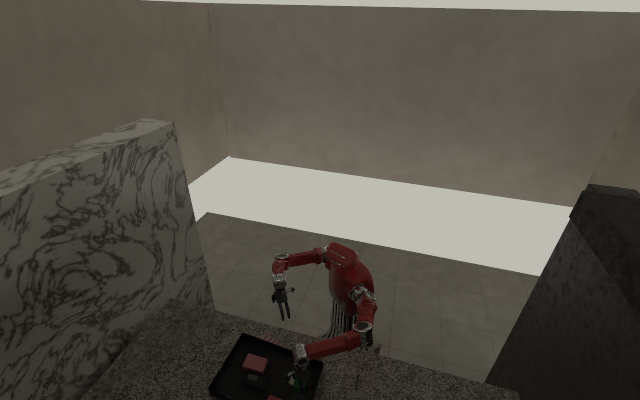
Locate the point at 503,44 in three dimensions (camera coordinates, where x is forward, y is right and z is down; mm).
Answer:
(4125, 2408, -2040)

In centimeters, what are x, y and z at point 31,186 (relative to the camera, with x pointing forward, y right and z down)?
(131.2, -120.4, -5.6)

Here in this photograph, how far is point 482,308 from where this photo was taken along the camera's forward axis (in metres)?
3.176

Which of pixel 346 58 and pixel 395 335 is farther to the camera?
pixel 346 58

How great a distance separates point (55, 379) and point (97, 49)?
3293 mm

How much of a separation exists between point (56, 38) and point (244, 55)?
2.646 meters

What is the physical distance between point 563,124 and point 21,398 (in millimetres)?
5917

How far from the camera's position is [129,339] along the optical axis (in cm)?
198.5

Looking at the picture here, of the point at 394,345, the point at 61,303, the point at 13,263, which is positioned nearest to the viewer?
the point at 13,263

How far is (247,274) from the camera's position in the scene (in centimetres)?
351.1

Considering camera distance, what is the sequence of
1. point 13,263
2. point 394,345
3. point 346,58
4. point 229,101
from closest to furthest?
point 13,263
point 394,345
point 346,58
point 229,101

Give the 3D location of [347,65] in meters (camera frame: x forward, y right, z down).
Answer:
(4.790, 0.419, -2.049)

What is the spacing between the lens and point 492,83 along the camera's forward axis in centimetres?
437.7

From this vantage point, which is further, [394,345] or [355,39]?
[355,39]

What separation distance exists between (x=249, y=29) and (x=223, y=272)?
12.333 ft

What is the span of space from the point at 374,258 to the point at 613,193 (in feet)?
8.346

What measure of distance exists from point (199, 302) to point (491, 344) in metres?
2.616

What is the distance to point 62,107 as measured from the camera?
3.141 m

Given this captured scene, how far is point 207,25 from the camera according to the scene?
5.047 m

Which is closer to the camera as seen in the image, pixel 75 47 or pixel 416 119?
pixel 75 47

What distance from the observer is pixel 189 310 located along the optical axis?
6.766ft

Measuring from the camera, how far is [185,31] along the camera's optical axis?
4.601m

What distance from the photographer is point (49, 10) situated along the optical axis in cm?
289.7
